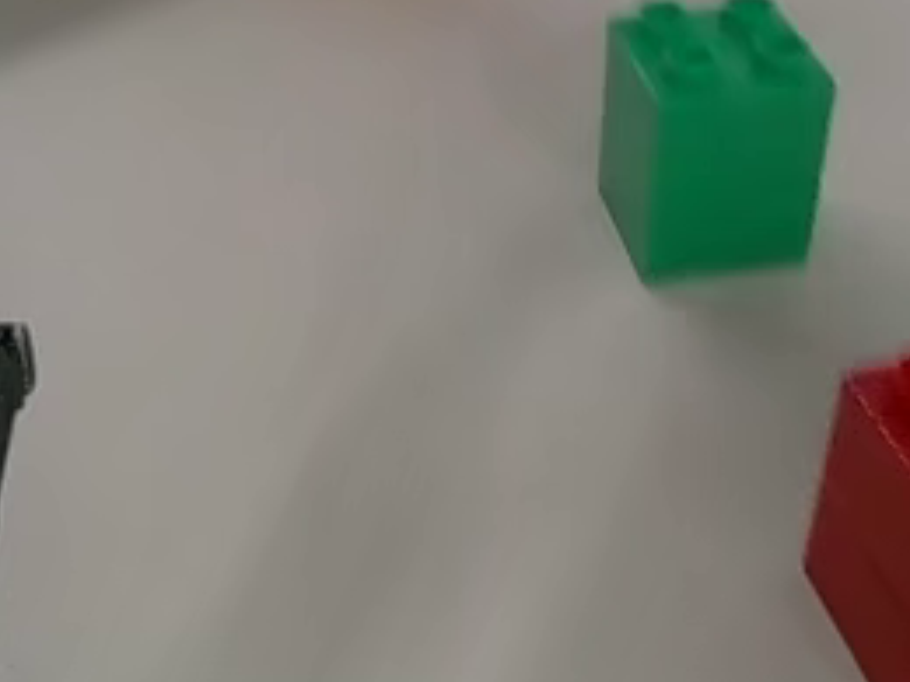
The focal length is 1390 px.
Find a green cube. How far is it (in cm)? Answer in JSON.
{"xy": [715, 96], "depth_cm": 22.6}
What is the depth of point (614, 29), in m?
0.246
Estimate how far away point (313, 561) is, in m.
0.198
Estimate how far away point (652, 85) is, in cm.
23.0
